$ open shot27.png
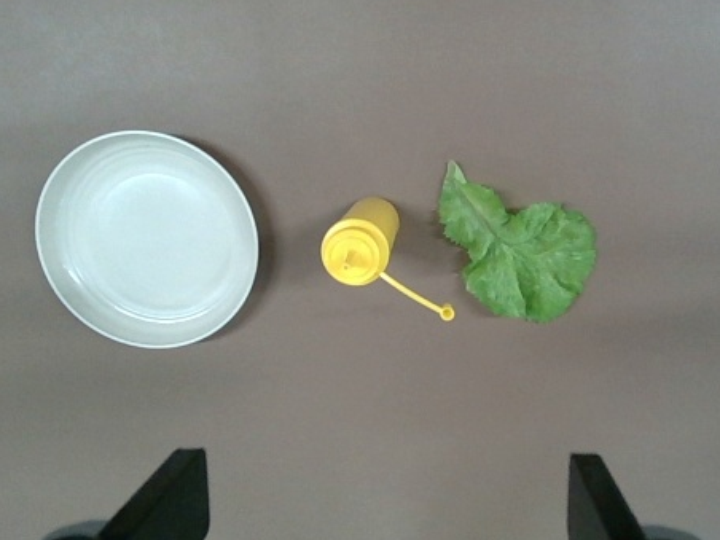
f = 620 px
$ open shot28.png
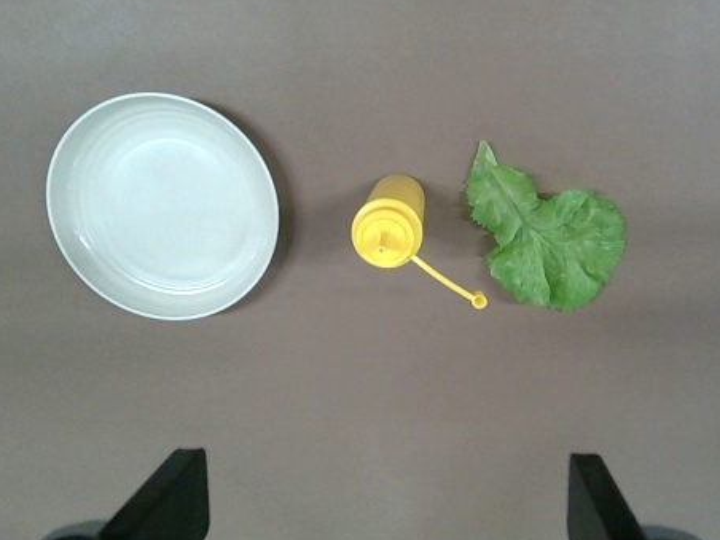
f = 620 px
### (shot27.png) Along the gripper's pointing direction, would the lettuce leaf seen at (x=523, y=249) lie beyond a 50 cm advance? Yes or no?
no

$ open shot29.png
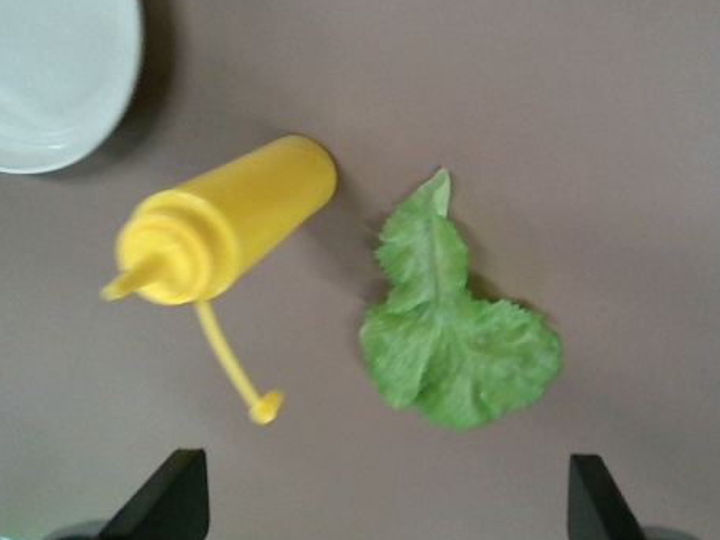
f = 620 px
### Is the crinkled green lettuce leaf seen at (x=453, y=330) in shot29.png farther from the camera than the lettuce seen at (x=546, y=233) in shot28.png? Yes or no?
no

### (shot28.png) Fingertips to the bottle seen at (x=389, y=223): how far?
24.4 cm

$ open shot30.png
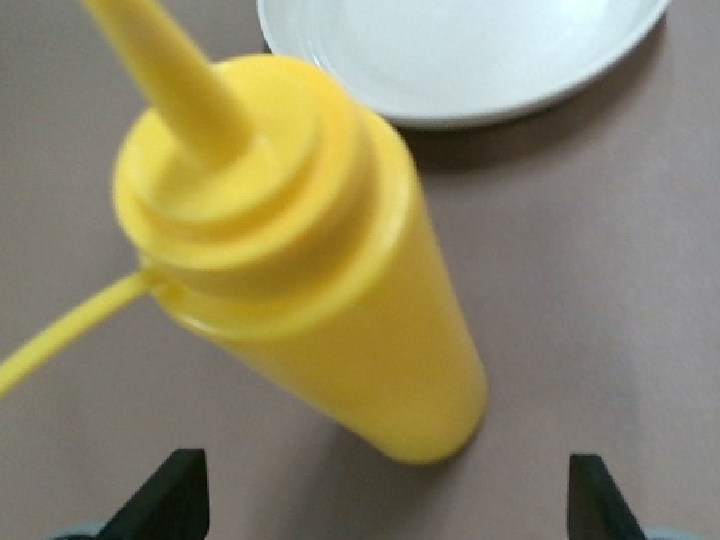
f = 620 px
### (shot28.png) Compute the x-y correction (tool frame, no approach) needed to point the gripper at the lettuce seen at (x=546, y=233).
right by 11.3 cm, then up by 2.4 cm

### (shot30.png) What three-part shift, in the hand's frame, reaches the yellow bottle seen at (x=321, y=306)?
left by 0.6 cm, then up by 5.9 cm, then back by 6.8 cm

